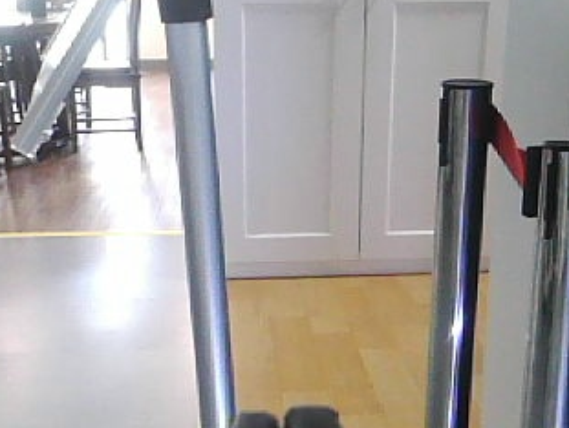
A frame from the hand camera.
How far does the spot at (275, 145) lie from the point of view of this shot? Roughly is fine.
approximately 257 cm
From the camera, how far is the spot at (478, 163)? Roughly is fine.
approximately 102 cm
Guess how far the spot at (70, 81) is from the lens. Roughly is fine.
approximately 38 cm
